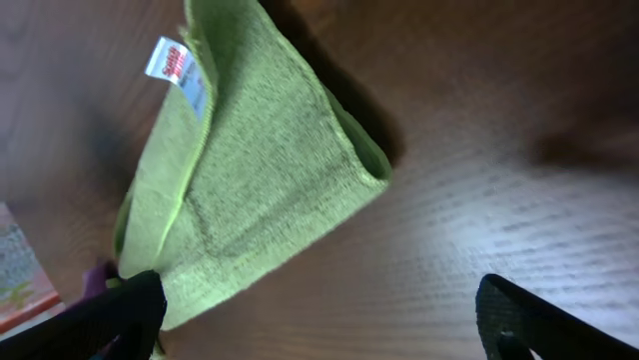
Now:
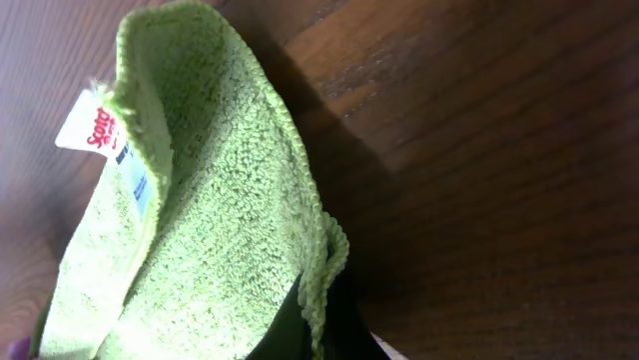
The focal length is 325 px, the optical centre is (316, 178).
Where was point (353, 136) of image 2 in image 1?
[327, 48]
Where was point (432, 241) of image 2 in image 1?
[376, 102]
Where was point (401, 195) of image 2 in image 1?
[357, 79]
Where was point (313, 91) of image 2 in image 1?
[300, 24]
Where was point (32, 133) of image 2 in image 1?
[76, 94]
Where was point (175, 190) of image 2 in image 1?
[216, 107]
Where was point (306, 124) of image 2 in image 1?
[298, 46]
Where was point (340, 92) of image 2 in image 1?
[317, 22]
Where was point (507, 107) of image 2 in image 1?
[402, 18]
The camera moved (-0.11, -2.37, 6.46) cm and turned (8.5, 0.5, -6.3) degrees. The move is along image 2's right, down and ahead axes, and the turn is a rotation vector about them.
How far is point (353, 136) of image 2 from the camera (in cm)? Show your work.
In image 1: (327, 48)
Lens distortion: small
Without the rotation = (327, 48) rotated by (-8.5, -0.5, 6.3) degrees = (335, 103)
Disparity in y = 103 - 136 = -33 px
Pixels from centre = 103 - 178 = -75 px
Depth = (focal length * move down - pixels from centre * move ahead) / disparity = (325 * (-2.37) - (-75) * 6.46) / (-33) = (-770.25 - (-484.5)) / (-33) = -285.75 / (-33) = 8.7 cm
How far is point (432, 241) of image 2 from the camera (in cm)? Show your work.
In image 1: (376, 102)
Lens distortion: small
Without the rotation = (376, 102) rotated by (-8.5, -0.5, 6.3) degrees = (377, 158)
Disparity in y = 158 - 241 = -83 px
Pixels from centre = 158 - 178 = -20 px
Depth = (focal length * move down - pixels from centre * move ahead) / disparity = (325 * (-2.37) - (-20) * 6.46) / (-83) = (-770.25 - (-129.2)) / (-83) = -641.05 / (-83) = 7.7 cm
